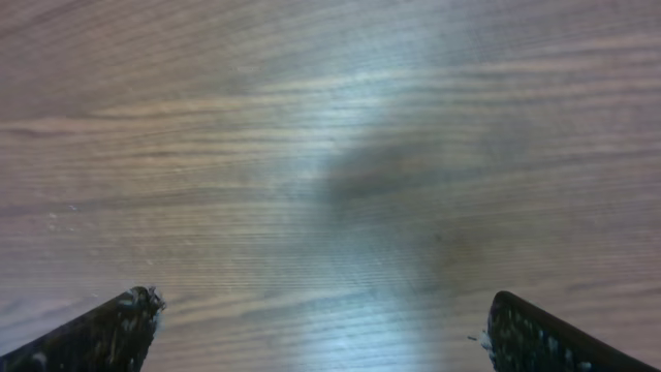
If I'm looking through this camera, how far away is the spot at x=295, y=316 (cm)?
27.9 centimeters from the camera.

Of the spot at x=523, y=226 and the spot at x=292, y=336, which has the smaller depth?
The spot at x=523, y=226 is closer to the camera.

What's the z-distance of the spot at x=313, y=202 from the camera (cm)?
The spot at x=313, y=202 sits about 25.9 centimeters away.

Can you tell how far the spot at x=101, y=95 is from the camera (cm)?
Roughly 26.8 centimeters from the viewpoint.

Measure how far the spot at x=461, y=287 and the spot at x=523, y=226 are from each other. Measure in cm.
About 6.4 centimeters.

